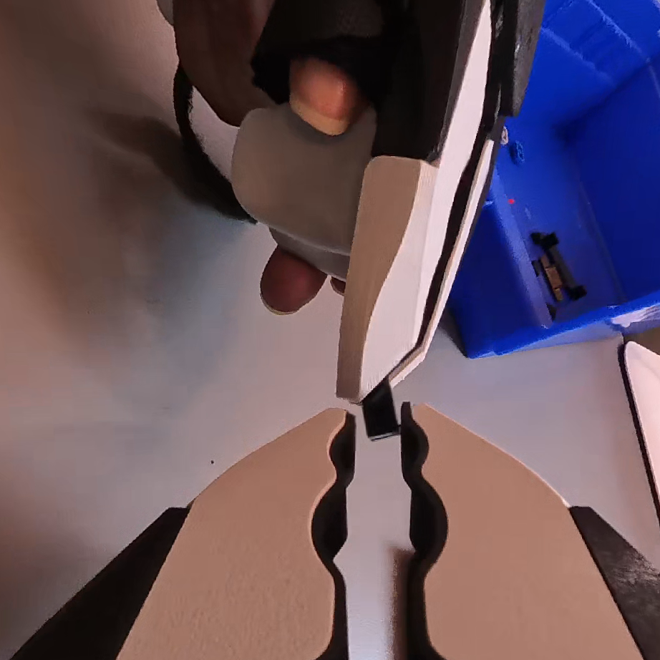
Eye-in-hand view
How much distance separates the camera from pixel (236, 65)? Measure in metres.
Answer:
0.180 m
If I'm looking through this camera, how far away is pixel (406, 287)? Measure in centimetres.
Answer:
13.6 cm
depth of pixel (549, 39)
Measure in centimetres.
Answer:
40.7 cm
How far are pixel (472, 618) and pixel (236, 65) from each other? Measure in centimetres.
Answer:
16.1 cm
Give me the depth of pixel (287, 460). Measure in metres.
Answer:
0.105 m
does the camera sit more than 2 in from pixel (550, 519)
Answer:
yep
